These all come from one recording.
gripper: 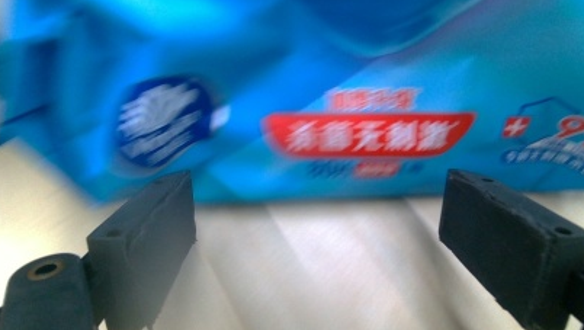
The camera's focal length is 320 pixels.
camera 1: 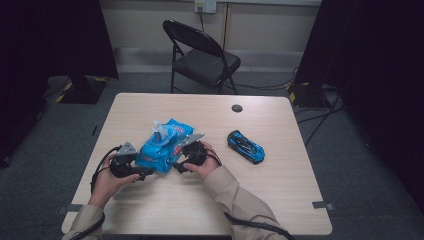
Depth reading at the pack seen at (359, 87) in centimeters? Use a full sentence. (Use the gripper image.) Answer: The scene depth at the pack seen at (359, 87) is 9.1 cm.
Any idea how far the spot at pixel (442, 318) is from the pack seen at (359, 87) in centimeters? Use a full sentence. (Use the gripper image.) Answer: The straight-line distance between the spot at pixel (442, 318) and the pack seen at (359, 87) is 7.4 cm.
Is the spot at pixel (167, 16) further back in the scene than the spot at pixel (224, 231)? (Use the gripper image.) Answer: No.
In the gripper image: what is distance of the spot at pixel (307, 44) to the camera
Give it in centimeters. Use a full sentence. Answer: The spot at pixel (307, 44) has a depth from the camera of 8.5 cm.
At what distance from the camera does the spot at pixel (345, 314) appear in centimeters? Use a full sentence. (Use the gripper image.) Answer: The depth of the spot at pixel (345, 314) is 9.7 cm.
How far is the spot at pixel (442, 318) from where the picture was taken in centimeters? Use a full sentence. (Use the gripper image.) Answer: The spot at pixel (442, 318) has a depth from the camera of 9.6 cm.
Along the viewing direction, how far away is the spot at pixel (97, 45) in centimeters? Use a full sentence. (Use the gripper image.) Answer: Measured from the camera, the spot at pixel (97, 45) is 7.5 cm away.
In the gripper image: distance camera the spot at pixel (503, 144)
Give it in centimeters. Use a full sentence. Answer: The picture puts the spot at pixel (503, 144) at a depth of 9.7 cm.
